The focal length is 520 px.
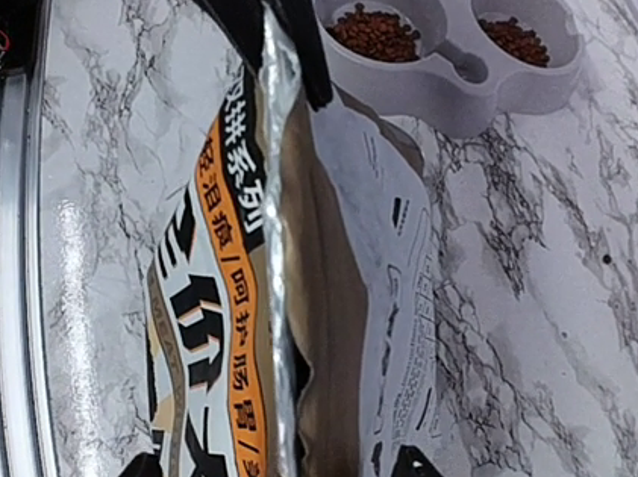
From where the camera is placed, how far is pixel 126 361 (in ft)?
1.195

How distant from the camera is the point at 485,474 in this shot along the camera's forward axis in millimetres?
373

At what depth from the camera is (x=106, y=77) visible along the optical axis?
17.15 inches

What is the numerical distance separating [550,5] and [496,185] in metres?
0.219

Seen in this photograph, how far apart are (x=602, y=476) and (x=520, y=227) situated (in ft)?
0.773

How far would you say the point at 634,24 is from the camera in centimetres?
55.8

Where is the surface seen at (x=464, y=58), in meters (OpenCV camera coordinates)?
(0.132, -0.158, 0.436)

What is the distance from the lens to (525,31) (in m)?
0.515

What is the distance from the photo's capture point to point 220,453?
14.7 cm

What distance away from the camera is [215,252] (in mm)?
155

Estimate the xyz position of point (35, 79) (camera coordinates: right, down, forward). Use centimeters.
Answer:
(-26.5, -14.9, 42.6)

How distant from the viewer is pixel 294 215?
0.282ft

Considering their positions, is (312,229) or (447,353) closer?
(312,229)

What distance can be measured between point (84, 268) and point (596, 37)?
23.72 inches

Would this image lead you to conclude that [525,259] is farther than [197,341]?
Yes

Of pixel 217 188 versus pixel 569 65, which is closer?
pixel 217 188

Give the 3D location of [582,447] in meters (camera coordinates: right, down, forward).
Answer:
(0.229, 0.179, 0.388)

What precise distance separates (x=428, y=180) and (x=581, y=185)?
0.538 feet

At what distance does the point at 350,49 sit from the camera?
454 mm

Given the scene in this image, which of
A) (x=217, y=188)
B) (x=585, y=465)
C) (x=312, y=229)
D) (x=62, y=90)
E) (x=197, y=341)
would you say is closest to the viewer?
(x=312, y=229)

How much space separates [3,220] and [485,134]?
43.6cm

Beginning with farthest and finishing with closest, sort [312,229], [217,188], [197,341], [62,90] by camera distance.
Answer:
[62,90] → [197,341] → [217,188] → [312,229]

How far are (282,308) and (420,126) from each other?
1.326ft
